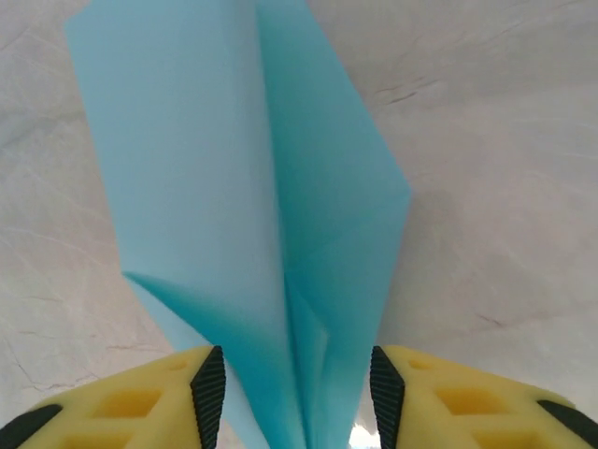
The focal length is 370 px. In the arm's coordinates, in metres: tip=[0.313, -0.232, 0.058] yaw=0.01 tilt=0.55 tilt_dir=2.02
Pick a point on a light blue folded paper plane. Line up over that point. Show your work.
Light blue folded paper plane: at (252, 187)
Going straight down, the gripper lands at: (321, 331)
Gap right in the image: about -0.025 m
Gap up in the image: about 0.051 m
Image right, in the arm's axes = (cos(yaw), sin(yaw)) = (cos(0.01), sin(0.01)) = (1.000, 0.010)
Image up, in the arm's axes = (-sin(yaw), cos(yaw)) = (-0.010, 1.000)
Move = gap right * image right + gap up * image up = -0.025 * (1.000, 0.010) + 0.051 * (-0.010, 1.000) = (-0.026, 0.051) m
Target = tip + move = (0.313, -0.232) + (-0.026, 0.051) = (0.287, -0.181) m
Length of the move = sqrt((-0.026)^2 + 0.051^2) = 0.057 m
Already lined up (within 0.02 m)? 0.057 >= 0.02, so no
